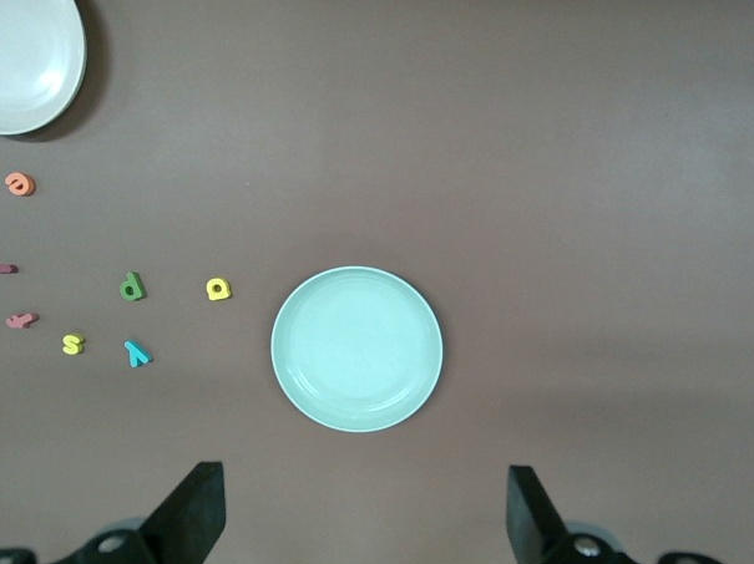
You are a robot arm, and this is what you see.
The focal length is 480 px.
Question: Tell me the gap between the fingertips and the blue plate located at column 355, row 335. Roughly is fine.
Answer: Straight-line range from the fingertips to the blue plate located at column 355, row 335: 16 in.

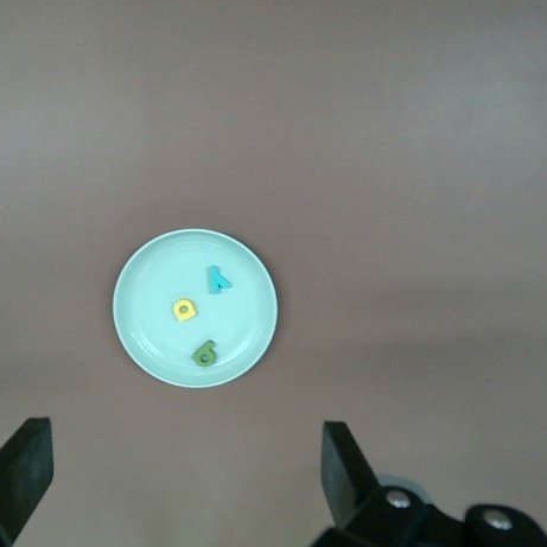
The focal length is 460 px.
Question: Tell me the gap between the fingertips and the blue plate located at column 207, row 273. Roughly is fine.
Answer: Straight-line range from the fingertips to the blue plate located at column 207, row 273: 16 in.

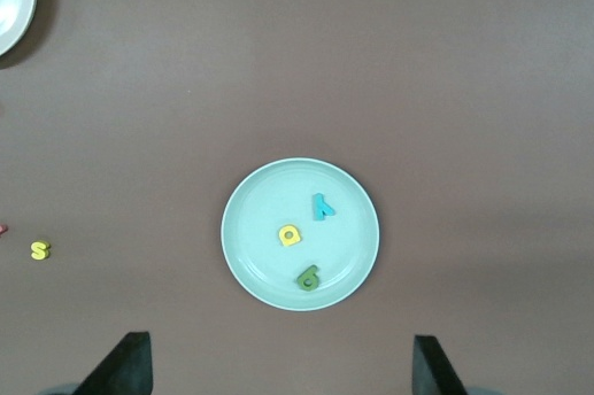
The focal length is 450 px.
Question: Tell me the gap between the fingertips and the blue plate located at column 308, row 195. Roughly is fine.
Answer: Straight-line range from the fingertips to the blue plate located at column 308, row 195: 16 in.

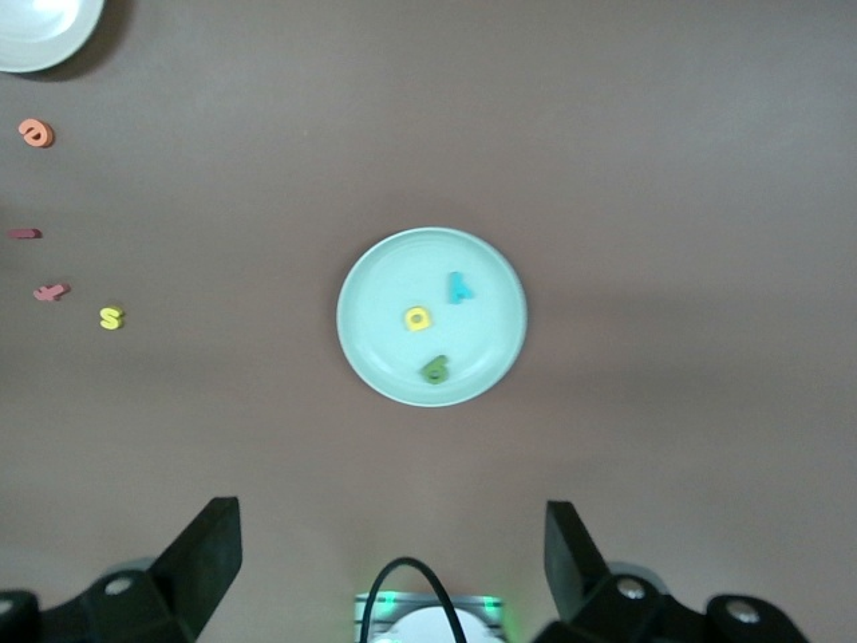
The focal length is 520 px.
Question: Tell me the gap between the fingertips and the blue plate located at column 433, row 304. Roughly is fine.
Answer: Straight-line range from the fingertips to the blue plate located at column 433, row 304: 16 in.

